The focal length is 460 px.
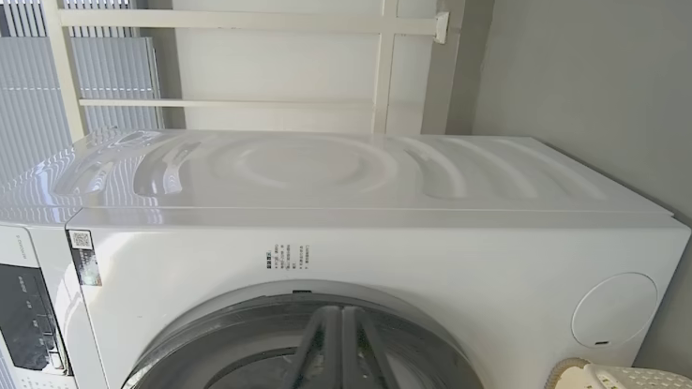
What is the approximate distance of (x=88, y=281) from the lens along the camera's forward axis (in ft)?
1.499

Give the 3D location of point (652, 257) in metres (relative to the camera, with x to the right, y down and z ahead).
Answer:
(0.344, 0.071, 0.520)

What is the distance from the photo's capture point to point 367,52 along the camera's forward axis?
4.053ft

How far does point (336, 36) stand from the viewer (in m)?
1.215

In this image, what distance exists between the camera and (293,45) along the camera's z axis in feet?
3.970

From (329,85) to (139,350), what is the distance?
90.7 centimetres

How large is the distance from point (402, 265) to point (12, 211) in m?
0.409

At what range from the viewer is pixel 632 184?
0.642 metres

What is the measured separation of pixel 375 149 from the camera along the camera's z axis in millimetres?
664

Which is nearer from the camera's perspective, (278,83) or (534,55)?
(534,55)

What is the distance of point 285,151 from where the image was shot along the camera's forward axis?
640 mm

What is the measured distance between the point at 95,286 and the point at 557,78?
809mm

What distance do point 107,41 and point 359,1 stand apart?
0.634 m

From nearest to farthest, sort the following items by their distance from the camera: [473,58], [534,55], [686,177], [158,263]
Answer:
[158,263]
[686,177]
[534,55]
[473,58]

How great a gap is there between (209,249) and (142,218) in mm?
75

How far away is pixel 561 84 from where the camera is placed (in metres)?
0.844

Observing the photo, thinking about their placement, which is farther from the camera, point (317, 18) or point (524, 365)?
point (317, 18)

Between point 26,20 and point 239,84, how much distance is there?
535mm

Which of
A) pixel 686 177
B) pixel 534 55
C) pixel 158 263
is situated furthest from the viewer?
pixel 534 55

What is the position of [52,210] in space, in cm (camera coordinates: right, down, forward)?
(-30.1, 1.6, 45.9)

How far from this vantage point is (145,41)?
1167 millimetres

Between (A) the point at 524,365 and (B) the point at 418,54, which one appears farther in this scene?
(B) the point at 418,54

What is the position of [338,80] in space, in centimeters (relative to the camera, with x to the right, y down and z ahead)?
(-2.1, -29.8, 125.3)
